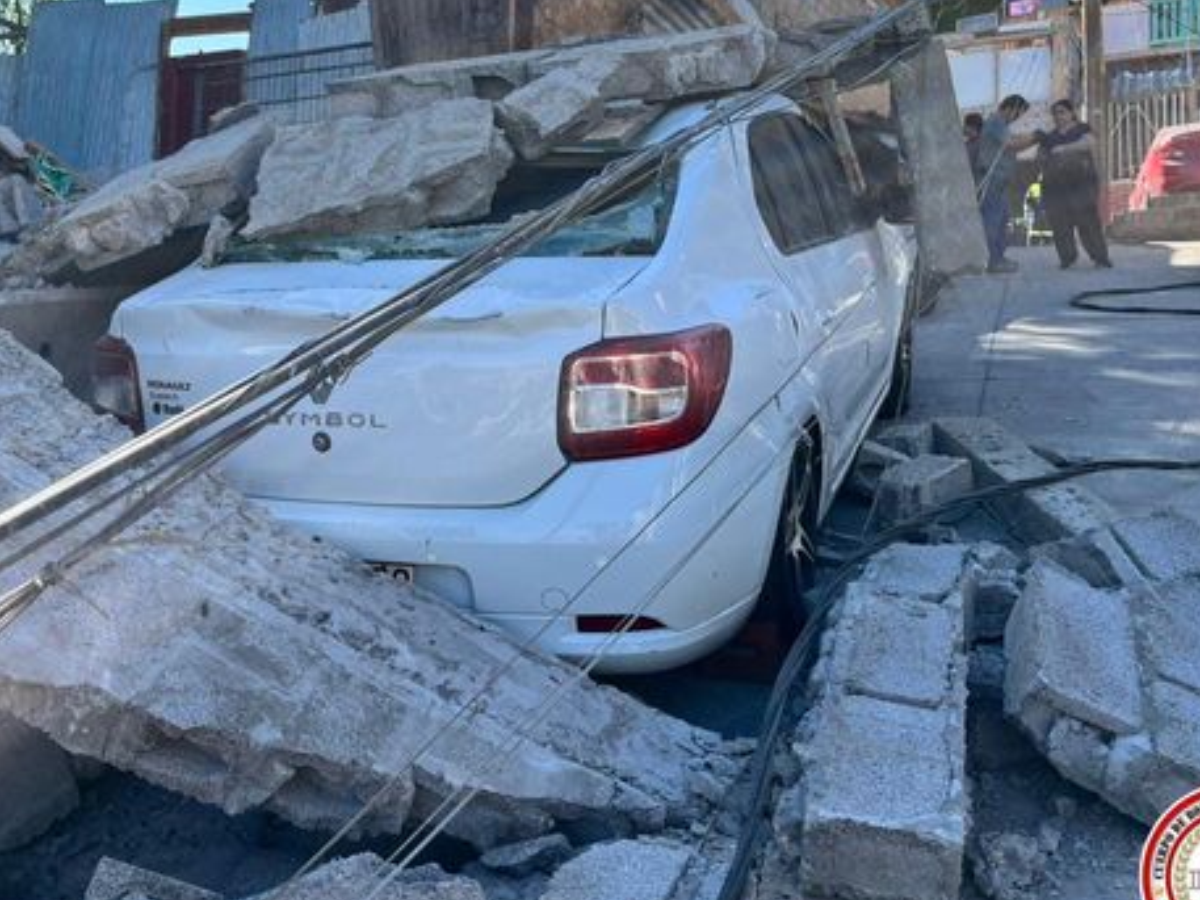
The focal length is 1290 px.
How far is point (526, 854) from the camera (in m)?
2.439
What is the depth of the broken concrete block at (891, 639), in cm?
285.9
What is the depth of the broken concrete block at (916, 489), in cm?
451.6
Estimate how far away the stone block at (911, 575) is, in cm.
333.4
